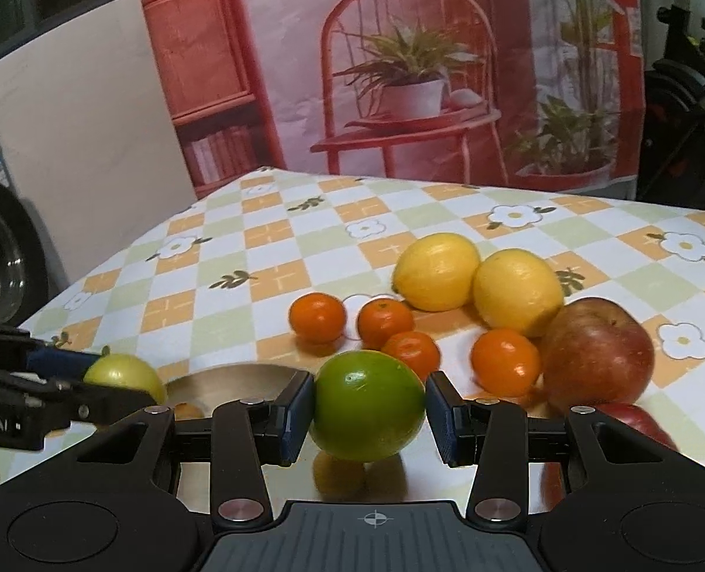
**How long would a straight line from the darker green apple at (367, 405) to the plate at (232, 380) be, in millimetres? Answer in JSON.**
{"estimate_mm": 160}

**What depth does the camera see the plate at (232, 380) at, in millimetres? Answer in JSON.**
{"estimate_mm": 268}

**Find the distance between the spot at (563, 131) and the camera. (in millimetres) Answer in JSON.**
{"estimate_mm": 1015}

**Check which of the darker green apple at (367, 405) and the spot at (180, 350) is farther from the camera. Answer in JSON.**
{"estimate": "spot at (180, 350)"}

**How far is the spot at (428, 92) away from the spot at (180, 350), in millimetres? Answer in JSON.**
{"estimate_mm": 820}

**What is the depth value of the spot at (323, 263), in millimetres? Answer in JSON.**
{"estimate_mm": 413}

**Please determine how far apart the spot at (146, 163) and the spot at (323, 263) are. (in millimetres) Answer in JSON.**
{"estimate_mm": 994}

